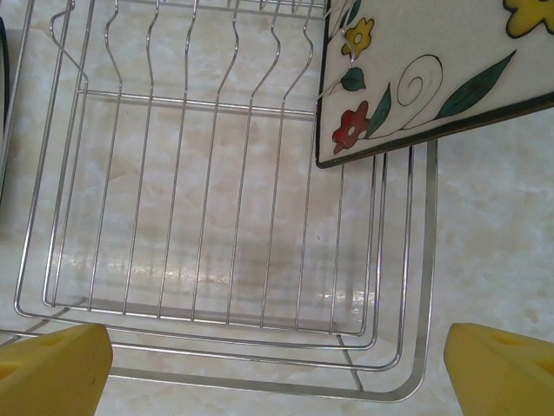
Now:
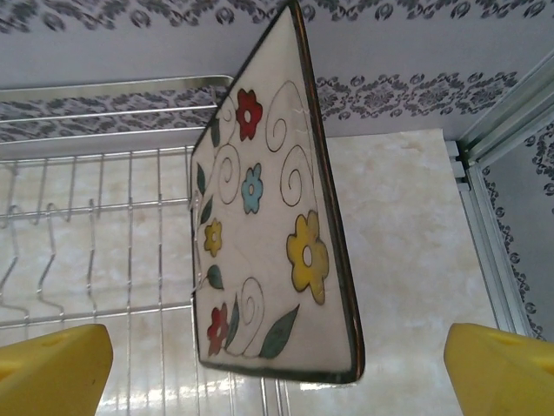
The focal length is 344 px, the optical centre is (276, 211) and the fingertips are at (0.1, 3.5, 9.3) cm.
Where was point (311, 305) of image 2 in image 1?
[540, 42]
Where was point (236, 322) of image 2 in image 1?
[386, 110]
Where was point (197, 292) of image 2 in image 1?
[324, 99]
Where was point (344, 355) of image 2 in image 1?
out of view
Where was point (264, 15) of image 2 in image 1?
out of view
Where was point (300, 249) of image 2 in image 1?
out of view
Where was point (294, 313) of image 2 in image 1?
[505, 62]
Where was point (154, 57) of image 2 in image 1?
out of view
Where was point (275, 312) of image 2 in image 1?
[465, 74]
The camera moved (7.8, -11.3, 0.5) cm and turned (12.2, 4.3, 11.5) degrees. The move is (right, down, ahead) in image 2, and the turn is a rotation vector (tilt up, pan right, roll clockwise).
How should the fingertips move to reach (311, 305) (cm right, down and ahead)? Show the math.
Same point in image 1: (540, 42)
Lens distortion: small
Corrected for the turn = (540, 42) rotated by (-12.2, -4.3, -11.5) degrees = (455, 91)
Disparity in y = 91 − 305 = -214 px
Pixels from centre = 91 − 211 = -120 px
Depth = (focal length × move down − pixels from centre × move ahead) ÷ disparity = (344 × (-11.3) − (-120) × 0.5) ÷ (-214) = (-3887.2 − (-60)) ÷ (-214) = -3827.2 ÷ (-214) = 17.9 cm
Right of the camera = (x − centre x) × depth ÷ focal length = (311 − 276) × 17.9 ÷ 344 = 1.8 cm
Down from the camera = (y − centre y) × depth ÷ focal length = (305 − 211) × 17.9 ÷ 344 = 4.9 cm
Offset = (right, down, depth) − fingertips = (1.8, 4.9, 17.9) − (0.1, 3.5, 9.3) = (1.7, 1.4, 8.6) cm
Between the fingers? no
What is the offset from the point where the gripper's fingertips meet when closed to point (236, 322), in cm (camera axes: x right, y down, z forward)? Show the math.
Same point in image 1: (386, 110)
Lens distortion: small
Corrected for the turn = (386, 110) rotated by (-12.2, -4.3, -11.5) degrees = (340, 171)
Disparity in y = 171 − 322 = -151 px
Pixels from centre = 171 − 211 = -40 px
Depth = (focal length × move down − pixels from centre × move ahead) ÷ disparity = (344 × (-11.3) − (-40) × 0.5) ÷ (-151) = (-3887.2 − (-20)) ÷ (-151) = -3867.2 ÷ (-151) = 25.6 cm
Right of the camera = (x − centre x) × depth ÷ focal length = (236 − 276) × 25.6 ÷ 344 = -3.0 cm
Down from the camera = (y − centre y) × depth ÷ focal length = (322 − 211) × 25.6 ÷ 344 = 8.3 cm
Offset = (right, down, depth) − fingertips = (-3.0, 8.3, 25.6) − (0.1, 3.5, 9.3) = (-3.1, 4.8, 16.3) cm
Between the fingers? no
